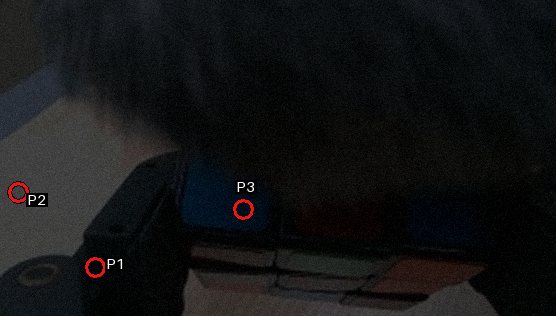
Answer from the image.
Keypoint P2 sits 38 centimeters from the camera.
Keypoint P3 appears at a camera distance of 9 centimeters.
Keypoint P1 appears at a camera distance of 7 centimeters.
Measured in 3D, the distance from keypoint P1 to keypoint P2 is 36 centimeters.
